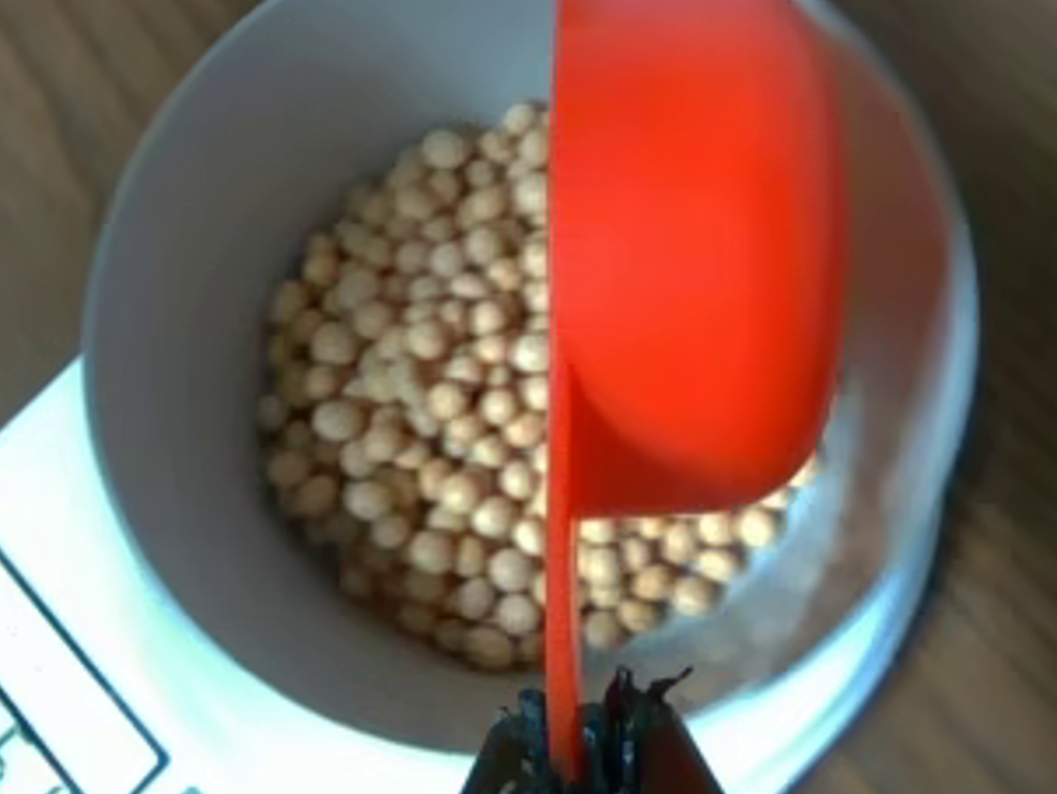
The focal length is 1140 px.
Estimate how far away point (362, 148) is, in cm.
19.4
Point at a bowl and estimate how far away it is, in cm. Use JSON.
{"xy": [390, 50], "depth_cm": 18.0}
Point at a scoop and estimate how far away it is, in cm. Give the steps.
Position in the image: (691, 127)
Edges: (552, 373), (832, 376)
Size in the image = sqrt((832 - 552)**2 + (376 - 373)**2) = 280 px
Physical size ~ 2.8 cm
Depth = focal length * physical size / size in the image = 1140 * 2.8 / 280 = 11.4 cm
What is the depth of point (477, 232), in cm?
18.8
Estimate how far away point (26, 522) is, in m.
0.219
